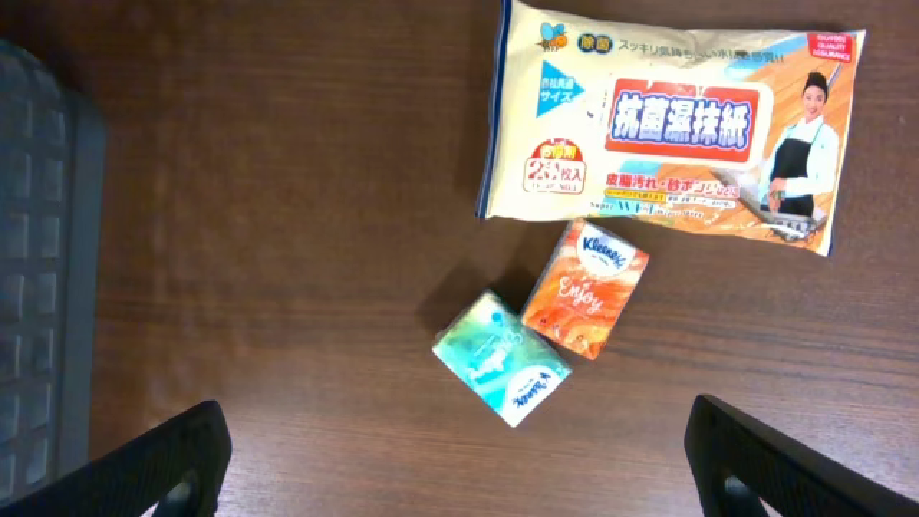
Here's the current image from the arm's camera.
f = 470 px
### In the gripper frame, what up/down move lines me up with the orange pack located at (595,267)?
5.9 centimeters down

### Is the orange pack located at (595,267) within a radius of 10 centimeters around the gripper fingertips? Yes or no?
no

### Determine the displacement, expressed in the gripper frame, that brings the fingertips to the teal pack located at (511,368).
3.2 centimeters right / 11.8 centimeters down / 16.2 centimeters forward

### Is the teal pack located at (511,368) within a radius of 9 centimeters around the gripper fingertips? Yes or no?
no

